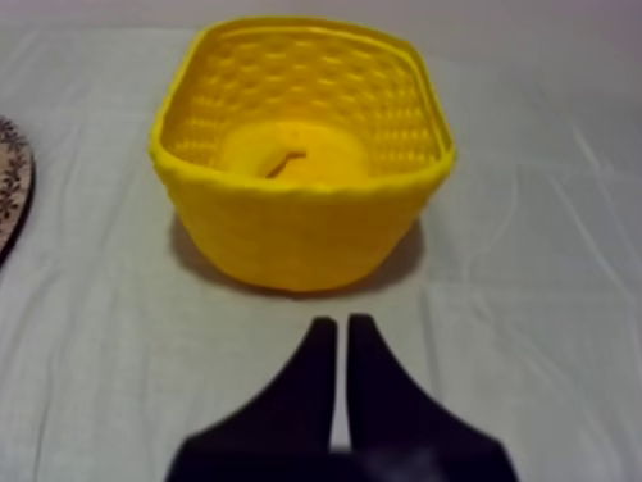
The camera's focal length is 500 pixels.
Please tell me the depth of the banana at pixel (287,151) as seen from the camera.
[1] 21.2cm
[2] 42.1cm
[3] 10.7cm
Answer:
[2]
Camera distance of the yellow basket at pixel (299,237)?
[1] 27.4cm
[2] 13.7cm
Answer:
[1]
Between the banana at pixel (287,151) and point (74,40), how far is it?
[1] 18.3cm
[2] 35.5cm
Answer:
[2]
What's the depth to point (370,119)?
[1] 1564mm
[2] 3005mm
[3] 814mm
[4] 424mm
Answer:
[4]
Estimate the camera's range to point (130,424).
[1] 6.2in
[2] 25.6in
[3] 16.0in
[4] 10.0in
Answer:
[4]
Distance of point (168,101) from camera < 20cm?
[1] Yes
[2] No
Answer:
[2]
